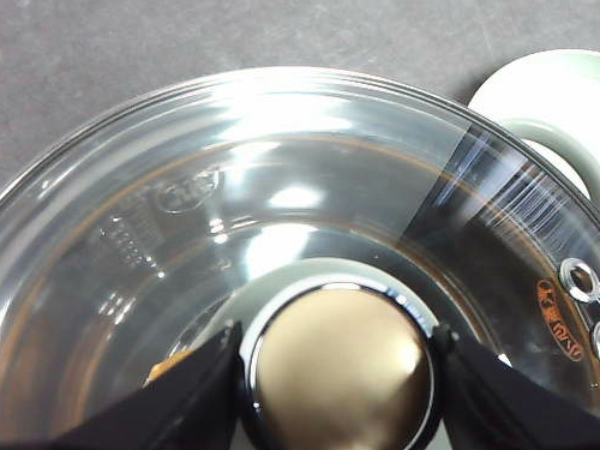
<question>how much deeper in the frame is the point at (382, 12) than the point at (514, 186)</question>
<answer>20.2 cm</answer>
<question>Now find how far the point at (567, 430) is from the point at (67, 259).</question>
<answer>17.0 cm</answer>
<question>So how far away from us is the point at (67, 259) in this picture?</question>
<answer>19.8 cm</answer>
